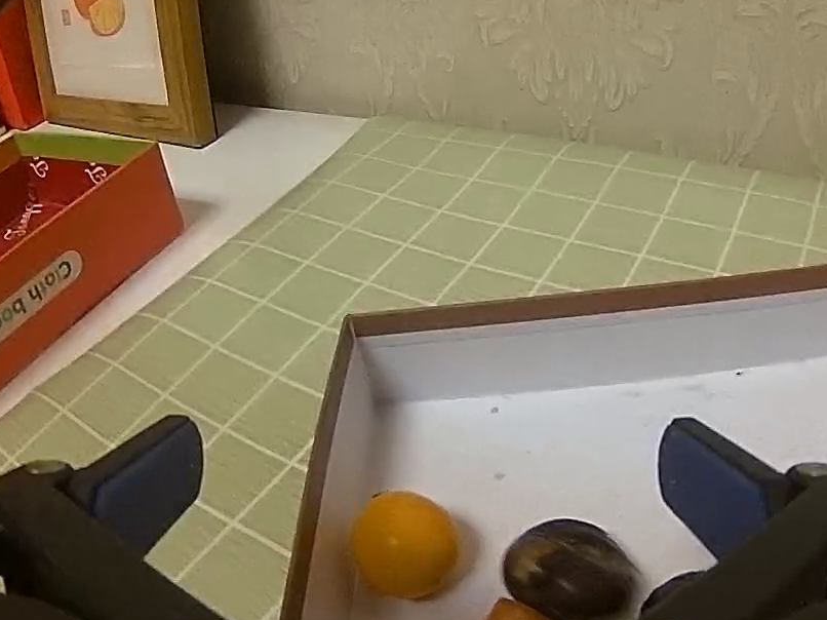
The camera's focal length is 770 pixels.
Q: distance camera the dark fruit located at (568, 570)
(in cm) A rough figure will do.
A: ~19 centimeters
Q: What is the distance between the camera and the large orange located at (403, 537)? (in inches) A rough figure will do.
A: ~8 inches
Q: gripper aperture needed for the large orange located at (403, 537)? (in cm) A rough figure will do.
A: ~3 centimeters
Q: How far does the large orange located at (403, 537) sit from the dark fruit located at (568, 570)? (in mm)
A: ~51 millimeters
